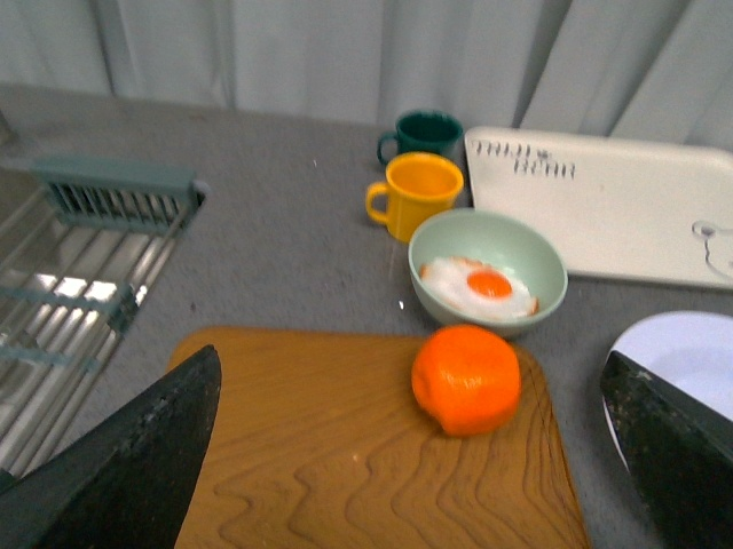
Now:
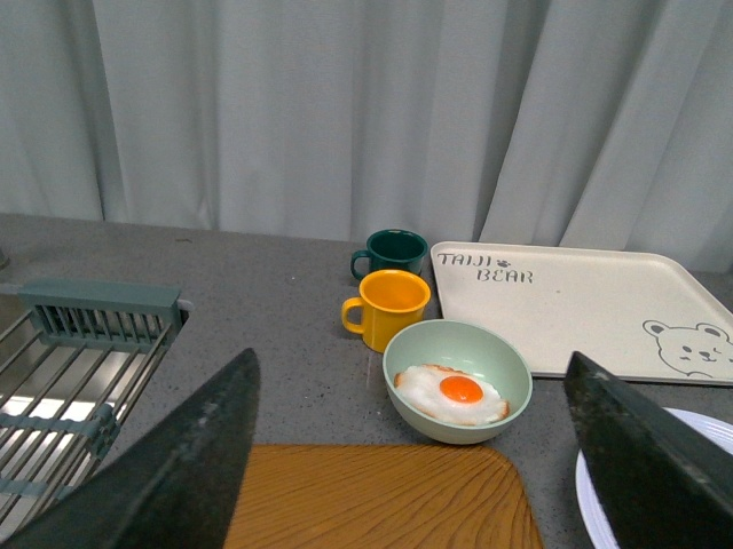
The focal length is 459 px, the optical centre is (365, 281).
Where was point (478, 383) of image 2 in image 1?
[507, 279]
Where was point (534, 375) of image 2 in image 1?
[570, 274]
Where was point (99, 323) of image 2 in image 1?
[115, 203]
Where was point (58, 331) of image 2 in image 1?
[75, 210]
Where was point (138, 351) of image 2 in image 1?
[155, 233]
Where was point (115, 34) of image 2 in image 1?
out of view
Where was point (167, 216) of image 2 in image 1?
[180, 91]
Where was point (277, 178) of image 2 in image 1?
[298, 48]
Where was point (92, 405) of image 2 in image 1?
[112, 285]
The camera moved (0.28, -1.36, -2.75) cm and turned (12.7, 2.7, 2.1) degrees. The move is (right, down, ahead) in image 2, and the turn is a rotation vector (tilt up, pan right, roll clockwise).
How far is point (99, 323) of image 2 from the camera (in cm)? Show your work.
Same point in image 1: (115, 203)
Lens distortion: small
With the camera's turn undone = (115, 203) rotated by (-12.7, -2.7, -2.1) degrees = (88, 315)
Parallax in x = 88 - 99 = -11 px
Pixels from centre = 88 - 365 = -277 px
Depth = (focal length * move right - pixels from centre * move ahead) / parallax = (459 * 0.28 - (-277) * (-2.75)) / (-11) = (128.52 - 761.75) / (-11) = -633.23 / (-11) = 57.6 cm
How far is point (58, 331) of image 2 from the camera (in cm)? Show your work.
Same point in image 1: (75, 210)
Lens distortion: small
With the camera's turn undone = (75, 210) rotated by (-12.7, -2.7, -2.1) degrees = (45, 323)
Parallax in x = 45 - 58 = -13 px
Pixels from centre = 45 - 365 = -320 px
Depth = (focal length * move right - pixels from centre * move ahead) / parallax = (459 * 0.28 - (-320) * (-2.75)) / (-13) = (128.52 - 880) / (-13) = -751.48 / (-13) = 57.8 cm
